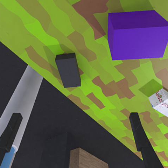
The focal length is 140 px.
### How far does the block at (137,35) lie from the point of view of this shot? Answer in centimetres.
16.6 cm.

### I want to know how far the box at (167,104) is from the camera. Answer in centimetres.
29.5 cm.

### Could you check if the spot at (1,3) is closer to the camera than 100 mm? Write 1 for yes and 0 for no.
0

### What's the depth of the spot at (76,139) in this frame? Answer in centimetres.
210.3 cm.

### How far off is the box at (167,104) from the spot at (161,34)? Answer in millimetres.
185 mm.

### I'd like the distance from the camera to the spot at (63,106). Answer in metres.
1.600 m.

